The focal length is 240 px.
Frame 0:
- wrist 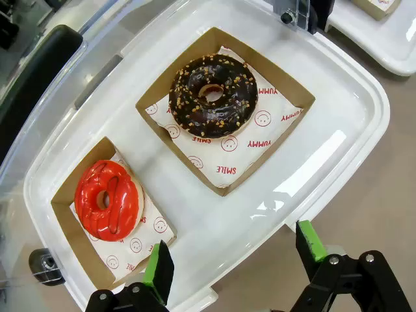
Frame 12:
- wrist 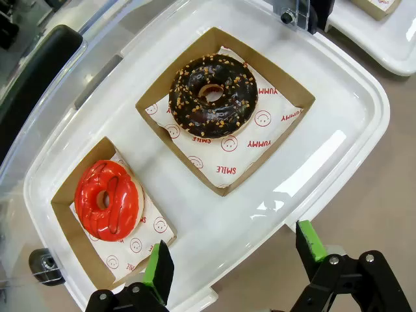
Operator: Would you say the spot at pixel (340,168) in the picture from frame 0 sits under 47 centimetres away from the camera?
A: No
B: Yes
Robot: B
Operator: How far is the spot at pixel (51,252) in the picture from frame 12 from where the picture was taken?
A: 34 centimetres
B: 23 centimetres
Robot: B
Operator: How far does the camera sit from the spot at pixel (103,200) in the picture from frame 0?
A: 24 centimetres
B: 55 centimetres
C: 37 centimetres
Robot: A
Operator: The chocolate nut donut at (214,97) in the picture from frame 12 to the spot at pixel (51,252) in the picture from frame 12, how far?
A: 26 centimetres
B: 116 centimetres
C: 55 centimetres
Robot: A
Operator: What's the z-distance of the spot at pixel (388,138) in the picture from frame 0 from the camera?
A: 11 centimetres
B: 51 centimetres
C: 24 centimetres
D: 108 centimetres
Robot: C
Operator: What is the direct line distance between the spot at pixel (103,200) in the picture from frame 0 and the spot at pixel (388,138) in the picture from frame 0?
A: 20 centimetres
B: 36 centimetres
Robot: B
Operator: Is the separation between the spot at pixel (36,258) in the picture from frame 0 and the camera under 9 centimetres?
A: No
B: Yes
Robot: A
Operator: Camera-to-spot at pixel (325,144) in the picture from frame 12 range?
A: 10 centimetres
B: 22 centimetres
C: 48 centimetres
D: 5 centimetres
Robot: B
